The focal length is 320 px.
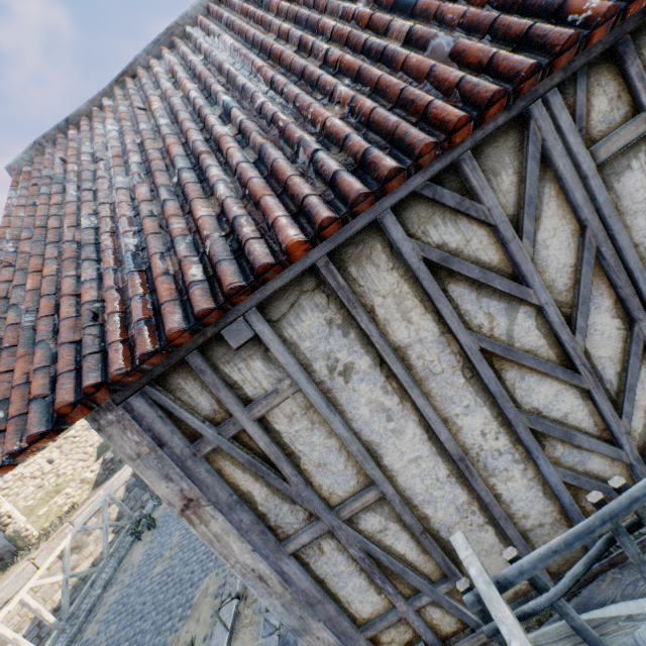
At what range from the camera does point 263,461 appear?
197cm

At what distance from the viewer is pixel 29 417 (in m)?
1.72

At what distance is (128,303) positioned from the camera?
1.94 m

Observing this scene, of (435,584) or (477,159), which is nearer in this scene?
(477,159)

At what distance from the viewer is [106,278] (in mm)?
2070

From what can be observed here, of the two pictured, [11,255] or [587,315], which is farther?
[11,255]

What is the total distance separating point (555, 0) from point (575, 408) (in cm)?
214

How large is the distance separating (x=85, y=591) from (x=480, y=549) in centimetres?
823

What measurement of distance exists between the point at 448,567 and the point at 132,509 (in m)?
16.9

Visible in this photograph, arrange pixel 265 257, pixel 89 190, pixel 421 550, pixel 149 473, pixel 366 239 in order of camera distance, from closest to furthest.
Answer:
1. pixel 265 257
2. pixel 366 239
3. pixel 149 473
4. pixel 421 550
5. pixel 89 190

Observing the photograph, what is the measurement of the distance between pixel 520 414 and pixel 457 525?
85 centimetres

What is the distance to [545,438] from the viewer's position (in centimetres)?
201

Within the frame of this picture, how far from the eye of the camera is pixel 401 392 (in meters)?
1.91

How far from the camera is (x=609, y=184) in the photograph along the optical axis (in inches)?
67.3

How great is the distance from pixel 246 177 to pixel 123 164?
1786 mm

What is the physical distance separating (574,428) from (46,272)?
12.5 ft

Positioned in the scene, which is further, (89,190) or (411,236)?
(89,190)

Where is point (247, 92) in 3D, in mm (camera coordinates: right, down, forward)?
(-566, -1735, 2430)

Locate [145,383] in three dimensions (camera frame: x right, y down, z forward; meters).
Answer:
(-0.99, 0.33, 1.80)

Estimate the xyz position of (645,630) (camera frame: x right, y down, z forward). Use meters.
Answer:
(1.85, 1.76, 1.85)

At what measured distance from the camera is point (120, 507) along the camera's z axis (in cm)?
821

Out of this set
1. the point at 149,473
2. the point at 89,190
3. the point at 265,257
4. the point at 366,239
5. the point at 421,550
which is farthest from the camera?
the point at 89,190

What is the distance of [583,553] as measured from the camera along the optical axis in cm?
219
